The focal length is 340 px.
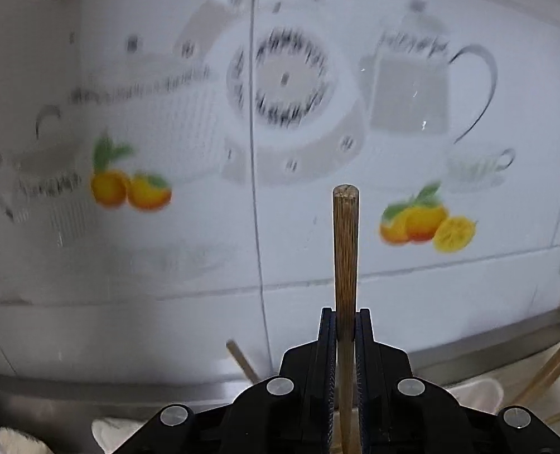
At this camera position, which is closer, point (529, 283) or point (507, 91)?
point (507, 91)

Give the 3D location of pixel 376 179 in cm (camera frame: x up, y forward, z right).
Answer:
(3.7, 25.4, 7.3)

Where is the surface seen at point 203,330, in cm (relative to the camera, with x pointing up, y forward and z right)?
(-9.2, 29.7, -7.1)

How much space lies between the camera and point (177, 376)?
1.044 ft

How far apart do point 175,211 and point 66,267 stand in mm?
118

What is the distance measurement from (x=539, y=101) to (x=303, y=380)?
31.7 centimetres

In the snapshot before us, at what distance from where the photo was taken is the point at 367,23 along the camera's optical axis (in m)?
0.204

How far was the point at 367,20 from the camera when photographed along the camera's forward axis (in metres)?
0.203

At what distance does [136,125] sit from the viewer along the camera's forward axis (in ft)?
0.717

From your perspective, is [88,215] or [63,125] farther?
[88,215]

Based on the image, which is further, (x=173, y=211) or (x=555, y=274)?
(x=555, y=274)

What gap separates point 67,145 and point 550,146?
426mm

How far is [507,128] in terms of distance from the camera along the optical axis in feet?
0.802

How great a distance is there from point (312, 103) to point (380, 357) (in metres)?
0.185

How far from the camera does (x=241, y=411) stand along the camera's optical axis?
0.232ft

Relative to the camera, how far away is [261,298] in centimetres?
28.9

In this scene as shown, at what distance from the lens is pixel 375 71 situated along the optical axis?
21.9 centimetres

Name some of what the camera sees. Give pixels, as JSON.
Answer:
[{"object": "brown wooden chopstick", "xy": [344, 256]}]
